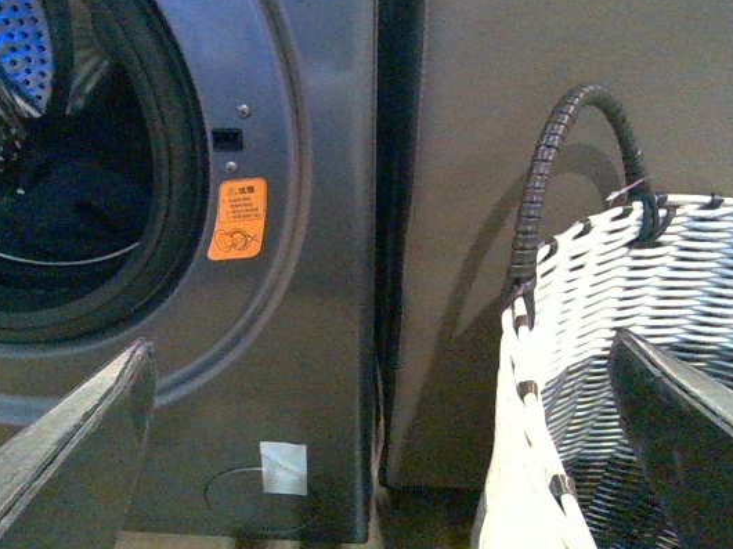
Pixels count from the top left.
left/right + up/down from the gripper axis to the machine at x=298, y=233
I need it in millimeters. Left: 25 mm / down: 112 mm.
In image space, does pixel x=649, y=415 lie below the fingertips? Yes.
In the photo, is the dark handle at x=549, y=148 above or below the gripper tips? Above.
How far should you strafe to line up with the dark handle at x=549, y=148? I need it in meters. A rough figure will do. Right: 0.09 m.
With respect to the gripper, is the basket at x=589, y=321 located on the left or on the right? Right.
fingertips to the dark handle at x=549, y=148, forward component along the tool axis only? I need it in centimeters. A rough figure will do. 15 cm.
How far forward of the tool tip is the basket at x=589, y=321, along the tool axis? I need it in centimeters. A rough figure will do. 20 cm.
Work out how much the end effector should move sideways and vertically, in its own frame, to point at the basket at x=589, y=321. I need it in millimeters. Right: 162 mm / down: 160 mm.
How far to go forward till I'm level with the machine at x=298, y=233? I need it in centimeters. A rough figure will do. 23 cm.
